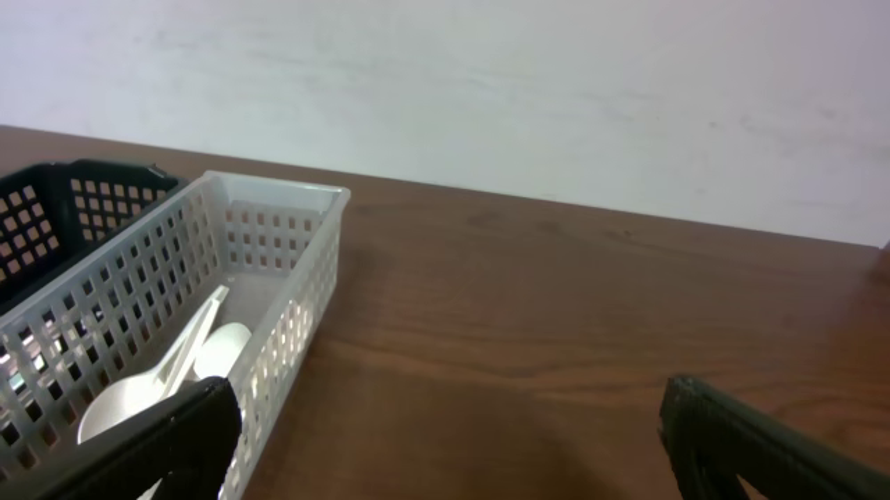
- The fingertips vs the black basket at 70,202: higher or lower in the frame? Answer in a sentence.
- In the frame, the fingertips appear lower than the black basket at 70,202.
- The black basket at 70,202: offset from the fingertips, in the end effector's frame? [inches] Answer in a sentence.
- In the gripper's own frame, the offset from the fingertips to the black basket at 70,202 is 12 inches left, 2 inches down and 11 inches forward.
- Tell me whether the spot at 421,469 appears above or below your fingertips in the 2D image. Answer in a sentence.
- The spot at 421,469 appears below the fingertips in the 2D image.
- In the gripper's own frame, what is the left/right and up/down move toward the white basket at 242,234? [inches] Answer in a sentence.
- To center the white basket at 242,234 on the tool axis, the gripper moves 7 inches left and 3 inches down.
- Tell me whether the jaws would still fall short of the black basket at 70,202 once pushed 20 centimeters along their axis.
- Yes
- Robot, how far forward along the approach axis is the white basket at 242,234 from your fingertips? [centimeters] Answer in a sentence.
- The gripper's remaining advance to be level with the white basket at 242,234 is 28 centimeters.
